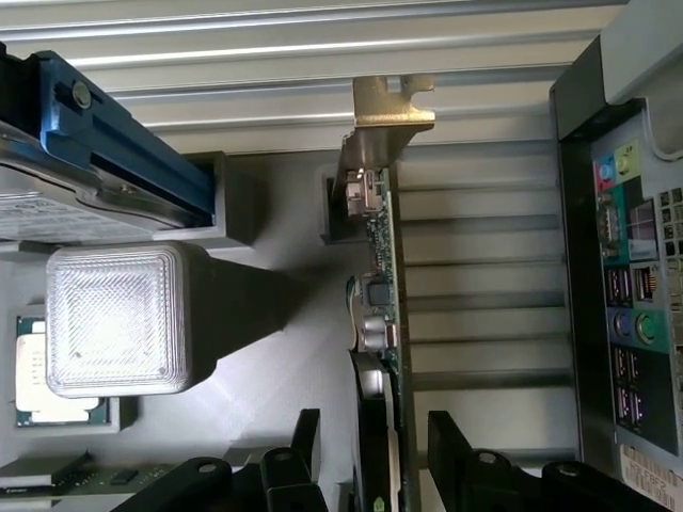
Question: Is a metal end bracket in the frame?
Answer: yes

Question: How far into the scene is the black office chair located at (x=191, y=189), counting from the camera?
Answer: no black office chair visible

Question: Where along the depth axis is the hard drive located at (x=64, y=204), counting from the camera?
Answer: 13.0 cm

Question: 32 cm — is the spot at (x=17, y=334) closer than that to the camera?
Answer: yes

